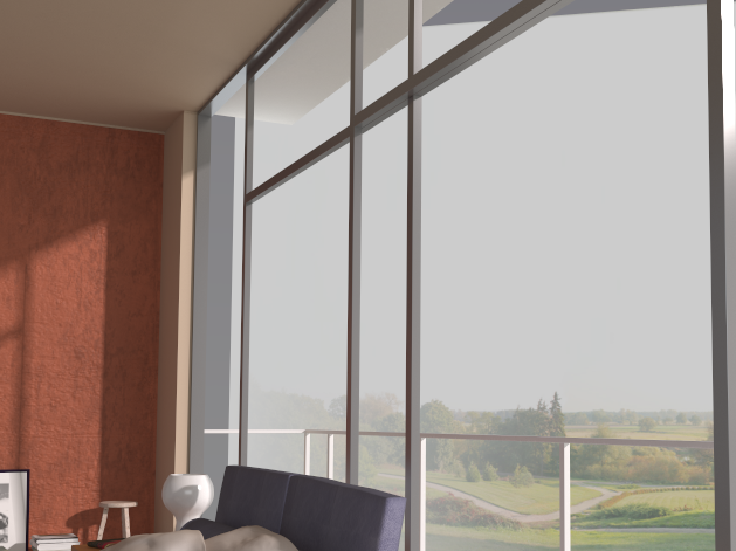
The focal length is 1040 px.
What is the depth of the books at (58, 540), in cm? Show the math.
Edge pixels: (30, 541), (77, 537)
Real span: about 29.4 cm
Span in pixels = sqrt((77 - 30)^2 + (541 - 537)^2) = 47 px
Distance = focal length * real span / span in pixels = 1040 * 29.4 / 47 = 650.6 cm
